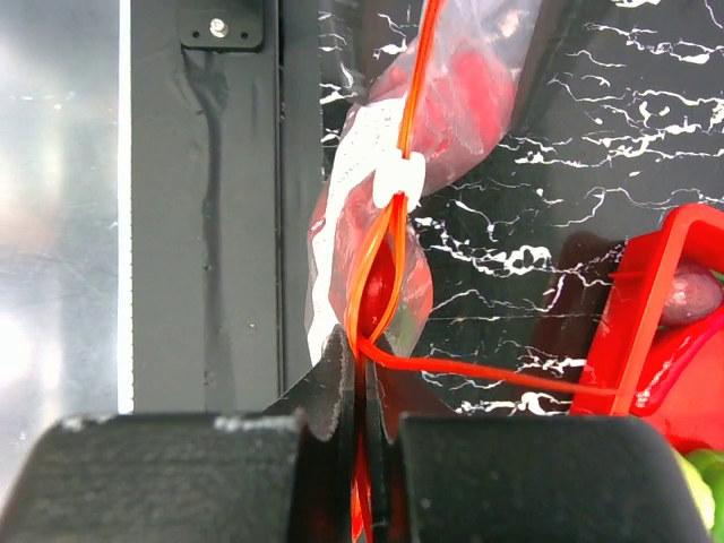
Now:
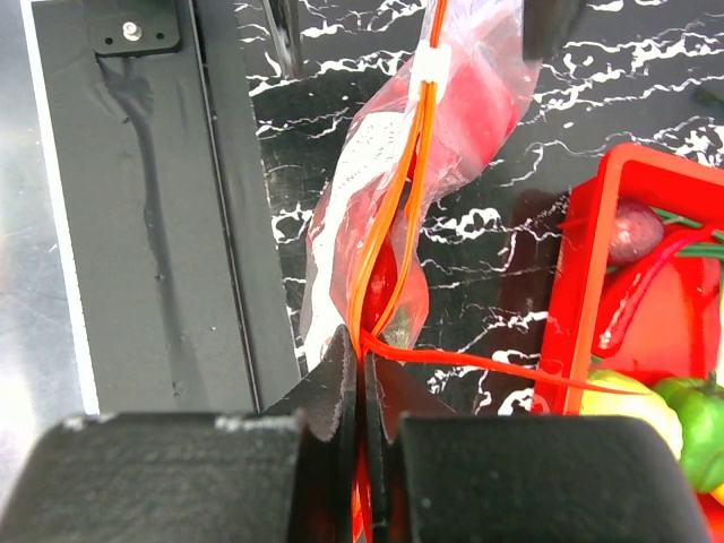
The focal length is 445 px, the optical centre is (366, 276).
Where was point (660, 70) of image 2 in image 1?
out of view
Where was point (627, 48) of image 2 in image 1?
[707, 103]
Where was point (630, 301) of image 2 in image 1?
[675, 363]
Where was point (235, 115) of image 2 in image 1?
[303, 121]
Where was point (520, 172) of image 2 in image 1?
[578, 215]
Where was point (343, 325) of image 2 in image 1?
moved
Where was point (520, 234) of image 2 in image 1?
[569, 277]
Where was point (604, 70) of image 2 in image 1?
[680, 123]
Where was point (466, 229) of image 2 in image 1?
[515, 264]
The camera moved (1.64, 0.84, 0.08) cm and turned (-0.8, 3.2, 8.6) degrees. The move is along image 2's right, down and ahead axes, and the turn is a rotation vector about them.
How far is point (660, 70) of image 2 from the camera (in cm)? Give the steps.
Same point in image 1: out of view, so can't triangulate
Depth ≈ 43.9 cm
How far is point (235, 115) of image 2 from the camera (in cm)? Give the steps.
Same point in image 1: (303, 121)
Lens distortion: small
Corrected for the turn = (303, 121) rotated by (0.8, -3.2, -8.6) degrees = (254, 126)
Parallax in x = 254 - 235 = 19 px
Pixels from centre = 254 - 366 = -112 px
Depth = (focal length * move right - pixels from centre * move ahead) / parallax = (445 * 1.64 - (-112) * 0.08) / 19 = (729.8 - (-8.96)) / 19 = 738.76 / 19 = 38.9 cm
